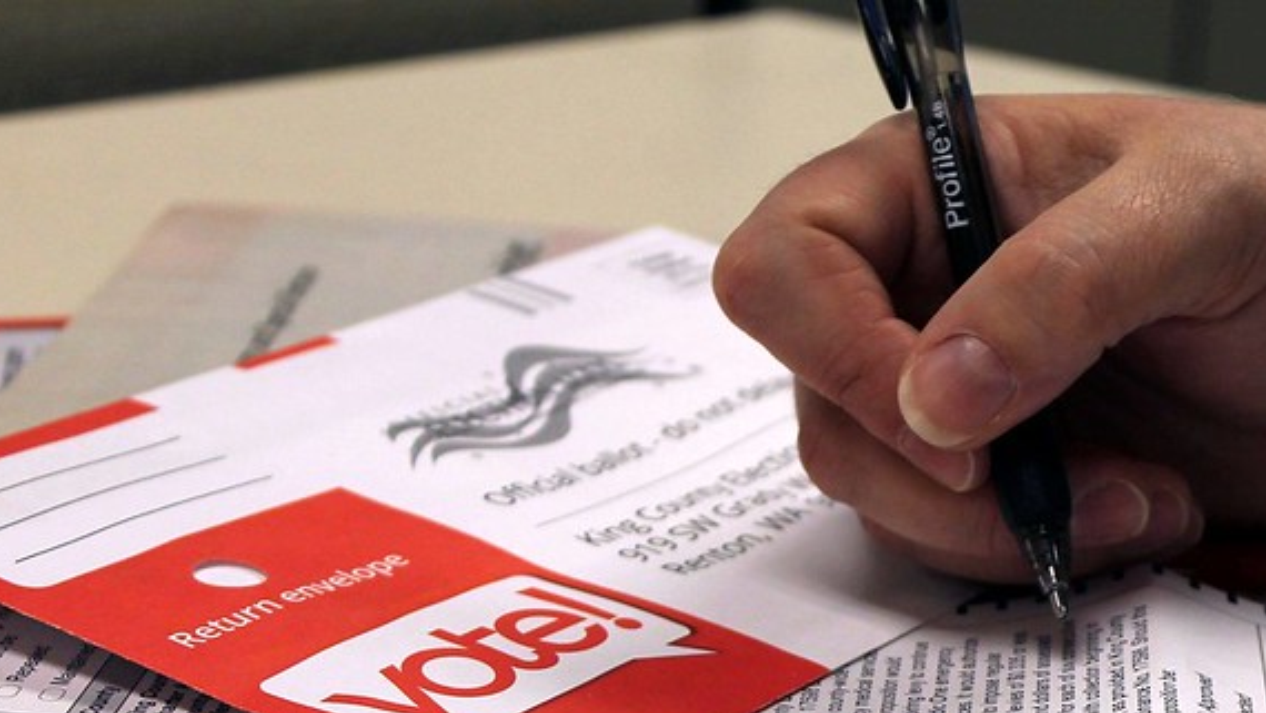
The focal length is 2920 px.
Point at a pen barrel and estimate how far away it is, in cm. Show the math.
Location: (958, 176)
Opposite edges: (942, 78), (973, 272)
Apparent size = sqrt((973 - 942)^2 + (272 - 78)^2) = 196 px
Physical size: about 2.8 cm
Depth = focal length * physical size / apparent size = 2920 * 2.8 / 196 = 41.7 cm
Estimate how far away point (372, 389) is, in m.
0.467
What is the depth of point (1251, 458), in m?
0.448
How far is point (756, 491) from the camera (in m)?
0.454
